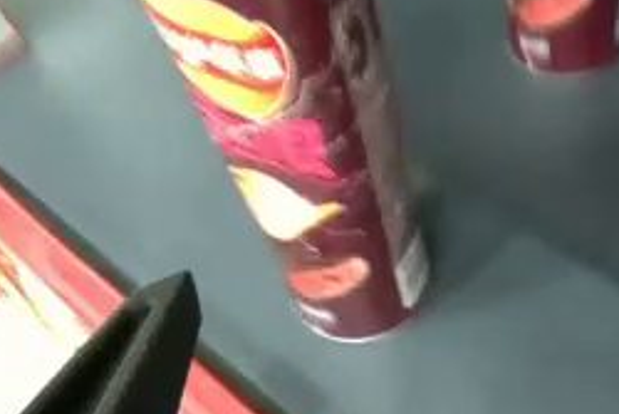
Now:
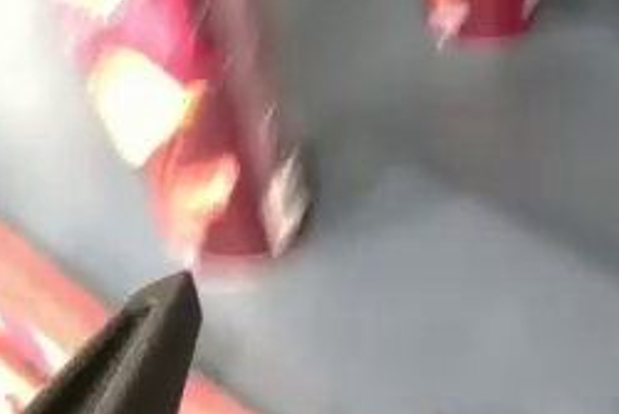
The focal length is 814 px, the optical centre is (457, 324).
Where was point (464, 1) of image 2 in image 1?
[553, 34]
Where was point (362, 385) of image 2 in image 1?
out of view
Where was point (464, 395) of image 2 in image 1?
out of view
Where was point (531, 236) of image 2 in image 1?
[610, 288]
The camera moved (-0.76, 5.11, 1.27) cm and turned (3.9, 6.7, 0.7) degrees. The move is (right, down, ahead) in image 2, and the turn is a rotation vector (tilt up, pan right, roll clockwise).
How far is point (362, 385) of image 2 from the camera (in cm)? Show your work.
In image 1: out of view, so can't triangulate
Depth by eye ≈ 34.3 cm
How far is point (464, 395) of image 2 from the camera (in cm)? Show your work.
In image 1: out of view, so can't triangulate
Depth by eye ≈ 33.9 cm
